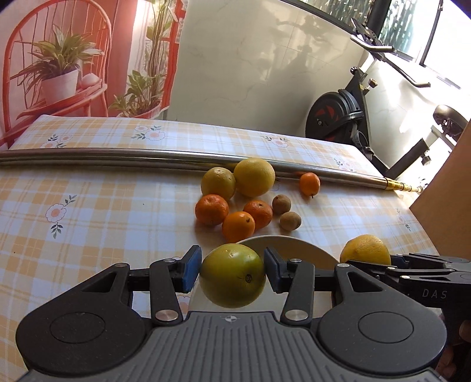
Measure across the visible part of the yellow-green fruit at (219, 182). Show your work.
True size ≈ 4.4 cm
Opposite edges: (202, 178), (235, 187)
Apparent size = sqrt((235 - 202)^2 + (187 - 178)^2) = 34 px
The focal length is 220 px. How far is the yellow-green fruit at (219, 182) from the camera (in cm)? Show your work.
Distance = focal length * true size / apparent size = 220 * 4.4 / 34 = 28.5 cm
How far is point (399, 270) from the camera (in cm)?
13.0
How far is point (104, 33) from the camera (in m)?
0.469
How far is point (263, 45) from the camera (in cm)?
110.5
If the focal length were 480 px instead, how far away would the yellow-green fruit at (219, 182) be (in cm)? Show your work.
Distance = focal length * true size / apparent size = 480 * 4.4 / 34 = 62.1 cm
